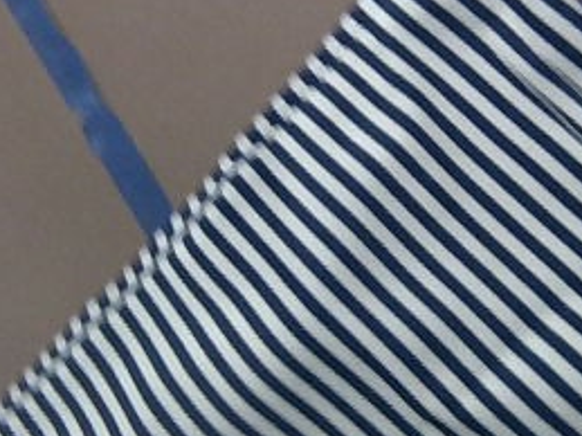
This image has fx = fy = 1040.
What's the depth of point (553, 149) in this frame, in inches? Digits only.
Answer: 8.8
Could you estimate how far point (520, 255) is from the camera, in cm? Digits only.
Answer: 22.4
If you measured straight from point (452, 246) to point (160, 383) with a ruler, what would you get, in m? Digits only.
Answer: 0.075
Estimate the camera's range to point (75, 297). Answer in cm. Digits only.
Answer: 26.8
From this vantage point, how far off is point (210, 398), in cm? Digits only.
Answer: 23.8
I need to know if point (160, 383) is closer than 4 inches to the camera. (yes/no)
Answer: no
